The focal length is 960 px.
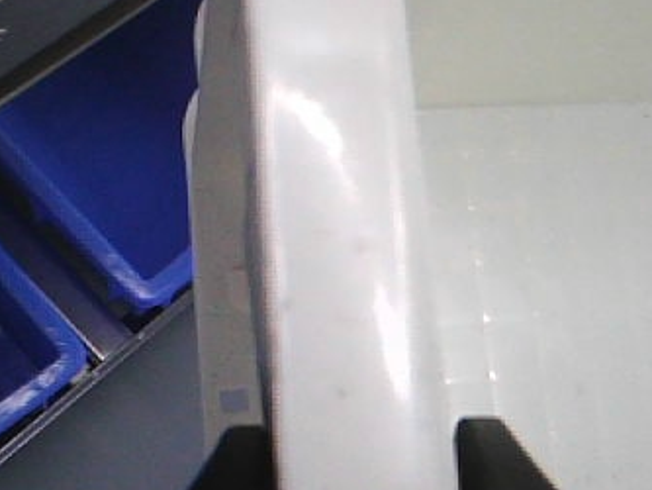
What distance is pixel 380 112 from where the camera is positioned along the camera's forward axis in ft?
0.321

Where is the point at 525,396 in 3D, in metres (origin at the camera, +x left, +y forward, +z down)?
(-0.063, 0.304, 0.048)

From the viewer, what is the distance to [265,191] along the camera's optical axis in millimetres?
95

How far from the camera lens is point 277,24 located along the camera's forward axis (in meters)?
0.101

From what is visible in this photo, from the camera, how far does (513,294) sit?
31.3 cm

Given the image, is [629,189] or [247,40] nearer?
[247,40]

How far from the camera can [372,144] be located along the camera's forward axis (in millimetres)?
97

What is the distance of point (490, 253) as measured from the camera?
31.5 centimetres

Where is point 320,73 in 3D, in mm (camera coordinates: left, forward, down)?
(1, 99, -18)

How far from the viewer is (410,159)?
96 millimetres

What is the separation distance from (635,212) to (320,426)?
0.259 metres

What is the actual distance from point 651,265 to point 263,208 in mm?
253

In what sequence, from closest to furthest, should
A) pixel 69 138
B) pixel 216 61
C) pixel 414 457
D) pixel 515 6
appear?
pixel 414 457, pixel 216 61, pixel 515 6, pixel 69 138

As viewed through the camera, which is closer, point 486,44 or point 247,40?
point 247,40

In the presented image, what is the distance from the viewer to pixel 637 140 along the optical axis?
32.9 centimetres

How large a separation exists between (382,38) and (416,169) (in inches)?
0.59

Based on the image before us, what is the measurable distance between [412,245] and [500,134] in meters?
0.238
